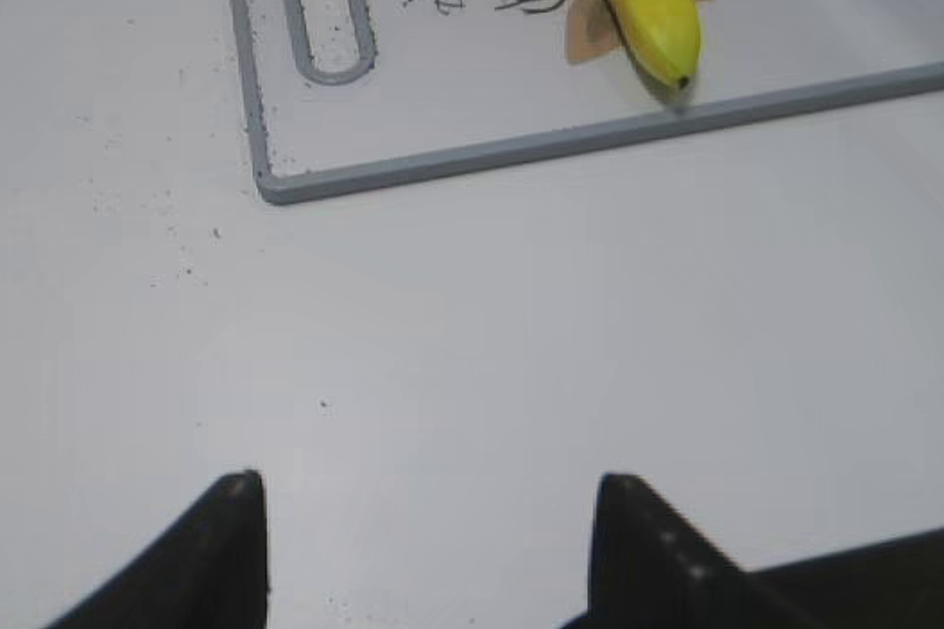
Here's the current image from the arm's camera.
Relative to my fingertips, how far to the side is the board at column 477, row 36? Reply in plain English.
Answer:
Estimate: 1.1 inches to the right.
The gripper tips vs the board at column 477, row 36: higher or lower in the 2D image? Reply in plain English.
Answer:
In the 2D image, the gripper tips appear lower than the board at column 477, row 36.
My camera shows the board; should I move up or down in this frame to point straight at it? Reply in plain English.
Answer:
Direction: up.
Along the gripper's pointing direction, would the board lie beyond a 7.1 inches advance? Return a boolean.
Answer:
true
